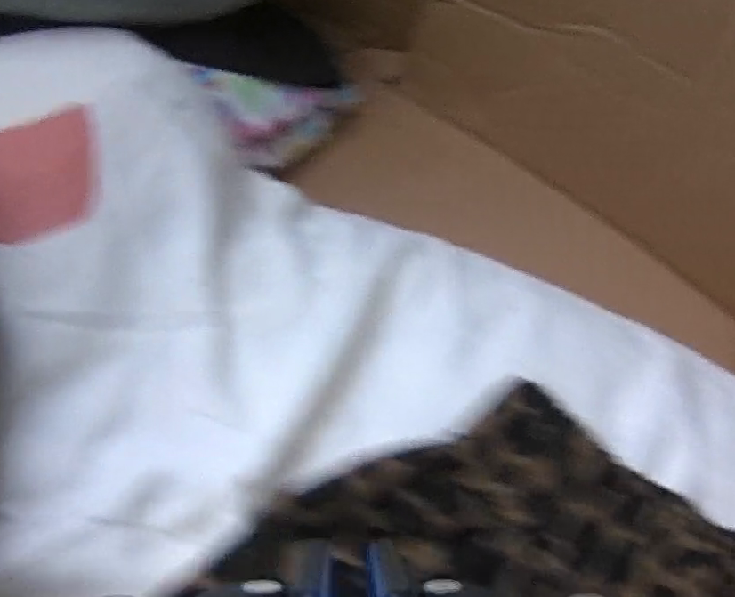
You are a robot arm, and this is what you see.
**Let me know the depth of the leopard-print garment near [662, 548]. (Unit: cm) Answer in JSON.**
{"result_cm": 19.8}

**Say the depth of the patterned cloth near [281, 122]. (Unit: cm) Answer in JSON.**
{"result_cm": 30.4}

**The surface at [553, 205] is how far from the camera, in cm? Answer in JSON.**
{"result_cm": 39.8}

**The white sheet near [219, 353] and the surface at [105, 500]: which is further from the camera? Answer in JSON.**
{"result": "white sheet near [219, 353]"}

**Depth-wise, the surface at [558, 447] or the surface at [314, 290]: which comes first? Answer in JSON.**
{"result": "surface at [558, 447]"}

**What is the Euclidean distance between the white sheet near [219, 353] and the patterned cloth near [281, 122], in cm? Answer in JSON.**
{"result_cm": 12.7}

